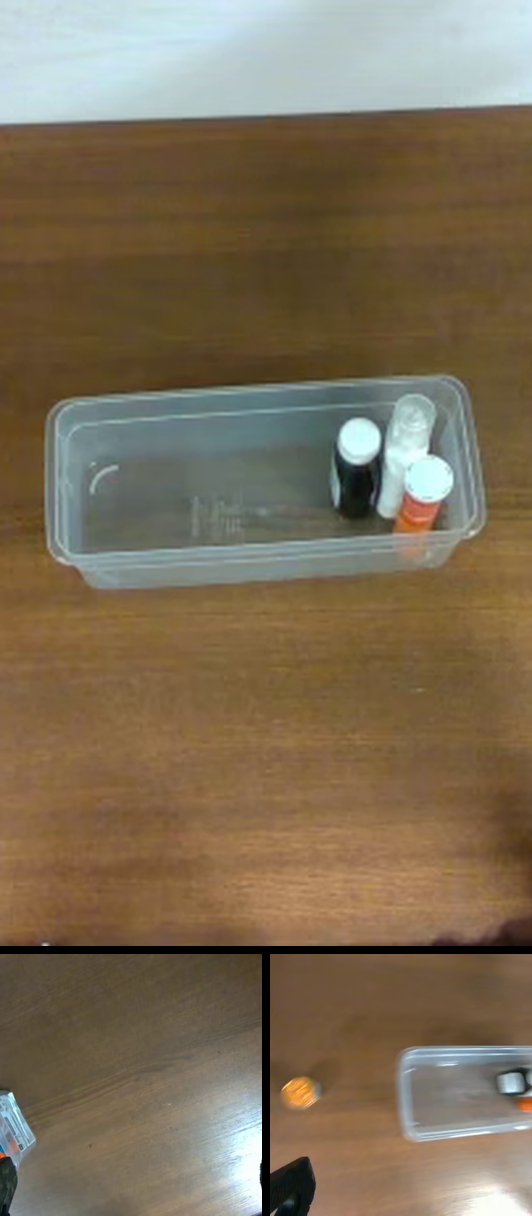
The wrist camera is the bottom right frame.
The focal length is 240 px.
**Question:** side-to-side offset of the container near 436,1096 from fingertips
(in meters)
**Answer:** 0.011 meters right.

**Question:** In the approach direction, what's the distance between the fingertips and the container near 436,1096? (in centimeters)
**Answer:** 31.8 centimeters or so.

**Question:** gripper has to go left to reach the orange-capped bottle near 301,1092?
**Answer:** Yes.

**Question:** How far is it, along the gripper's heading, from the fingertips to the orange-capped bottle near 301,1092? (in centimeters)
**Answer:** Around 22.1 centimeters forward.

